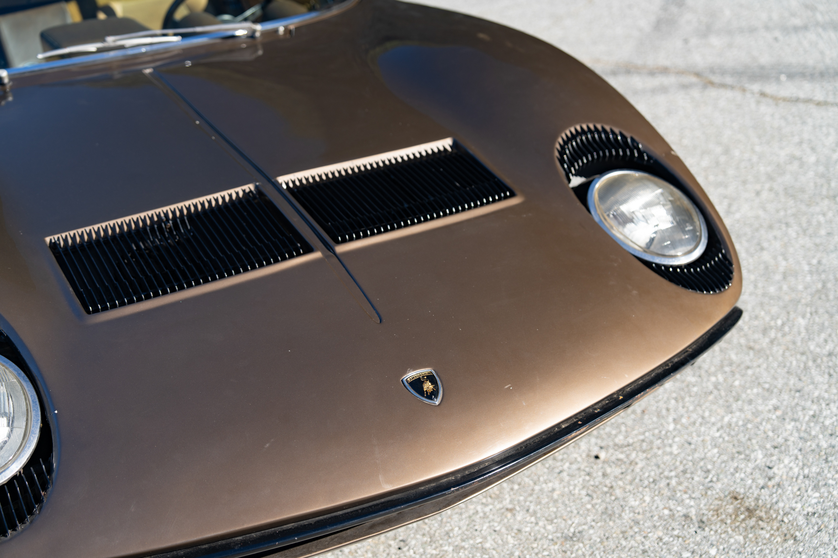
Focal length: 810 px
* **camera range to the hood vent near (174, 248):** 114cm
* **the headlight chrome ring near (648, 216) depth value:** 126cm
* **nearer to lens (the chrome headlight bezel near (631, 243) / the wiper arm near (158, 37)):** the chrome headlight bezel
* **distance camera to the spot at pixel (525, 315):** 112cm
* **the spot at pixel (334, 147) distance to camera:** 130cm
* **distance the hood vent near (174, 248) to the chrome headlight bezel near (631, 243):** 68cm
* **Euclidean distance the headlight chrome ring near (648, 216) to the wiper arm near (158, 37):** 91cm
